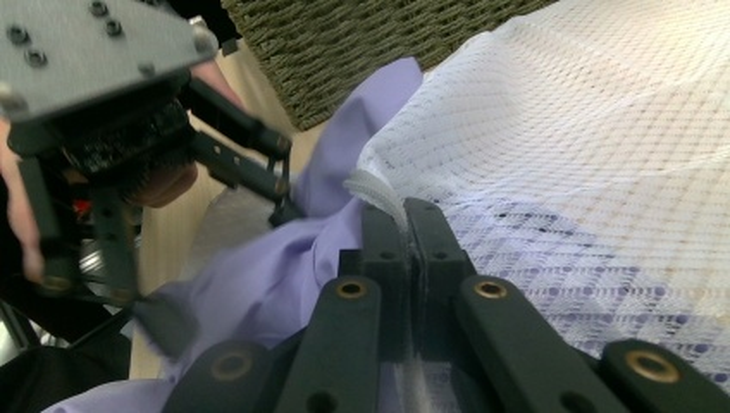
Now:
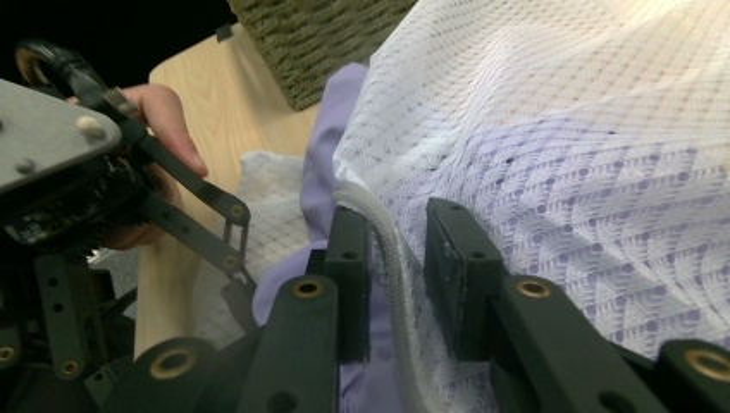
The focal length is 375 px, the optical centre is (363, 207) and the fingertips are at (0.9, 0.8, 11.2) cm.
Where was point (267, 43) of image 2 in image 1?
[273, 64]
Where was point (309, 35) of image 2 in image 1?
[314, 55]
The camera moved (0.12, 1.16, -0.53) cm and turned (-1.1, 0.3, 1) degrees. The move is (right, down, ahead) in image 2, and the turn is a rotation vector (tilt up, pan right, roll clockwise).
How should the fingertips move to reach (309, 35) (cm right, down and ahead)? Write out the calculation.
Same point in image 1: (314, 55)
Lens distortion: small, but the parallax is too slight for a reliable depth
Depth by eye: about 27.0 cm
Right of the camera: about -4.0 cm
Down from the camera: about -12.5 cm
Offset = (right, down, depth) - fingertips = (-4.0, -12.5, 27.0) - (0.9, 0.8, 11.2) = (-4.9, -13.3, 15.8) cm
Would closing now pinch that exact spot? no
